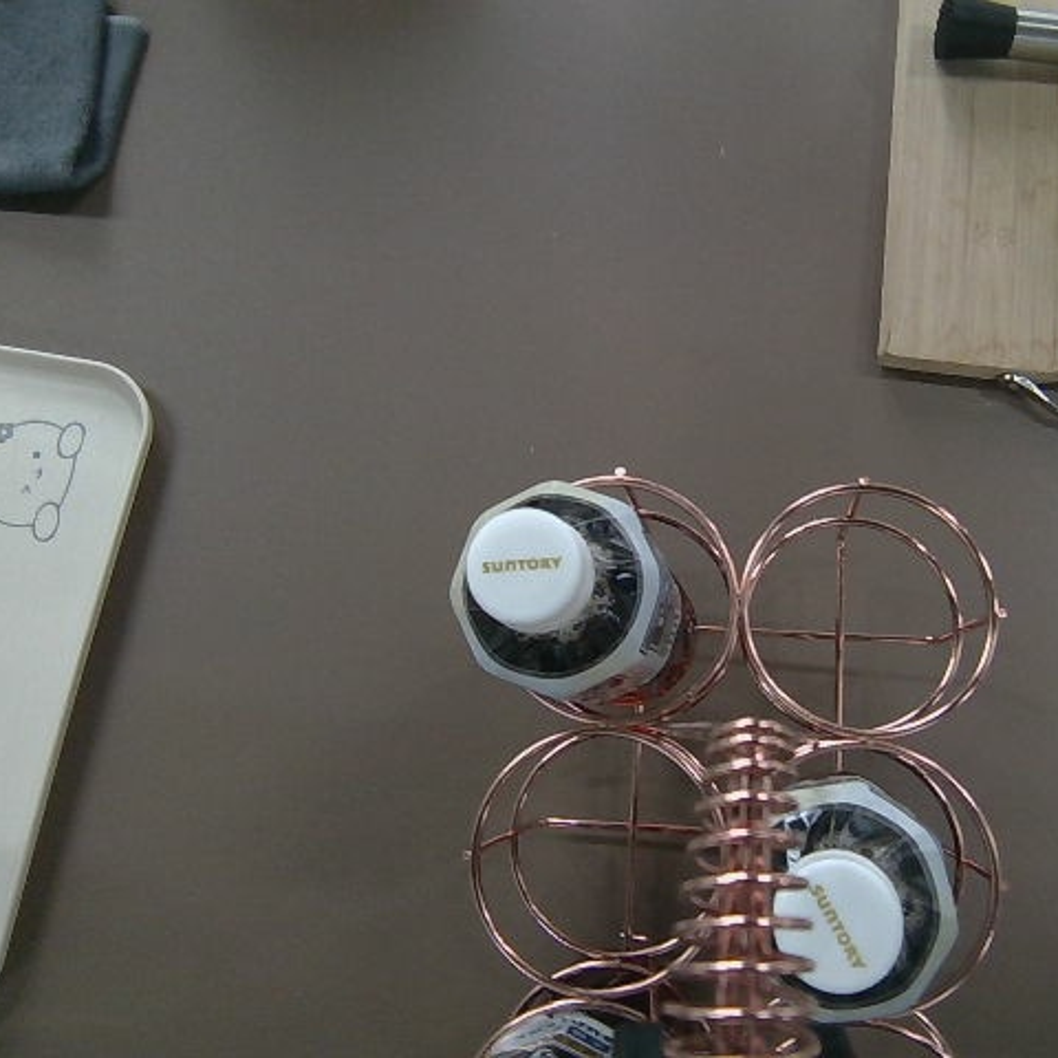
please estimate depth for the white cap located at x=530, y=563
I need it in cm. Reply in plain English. The distance between the lens and the white cap located at x=530, y=563 is 30 cm.
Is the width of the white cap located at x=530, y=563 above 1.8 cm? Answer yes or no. yes
